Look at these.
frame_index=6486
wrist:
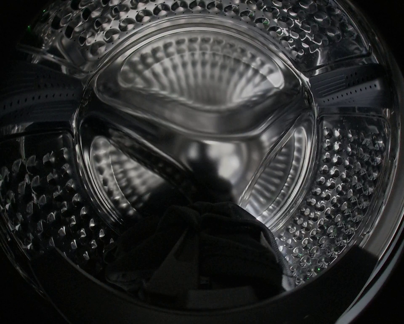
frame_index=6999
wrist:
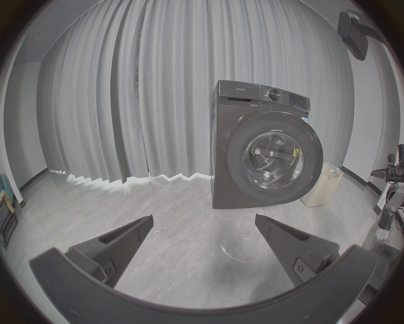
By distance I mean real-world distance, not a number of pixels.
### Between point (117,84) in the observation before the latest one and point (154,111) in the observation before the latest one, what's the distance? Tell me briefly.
Looks like 0.08 m.

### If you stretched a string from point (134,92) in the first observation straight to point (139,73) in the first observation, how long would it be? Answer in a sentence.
It comes to 0.03 m.

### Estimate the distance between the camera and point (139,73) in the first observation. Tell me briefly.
0.12 m, roughly.

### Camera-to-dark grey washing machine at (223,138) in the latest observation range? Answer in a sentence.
It's 0.58 m away.

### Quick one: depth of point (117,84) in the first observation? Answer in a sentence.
The depth is 0.12 m.

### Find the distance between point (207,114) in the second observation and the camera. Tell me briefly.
Maybe 0.97 m.

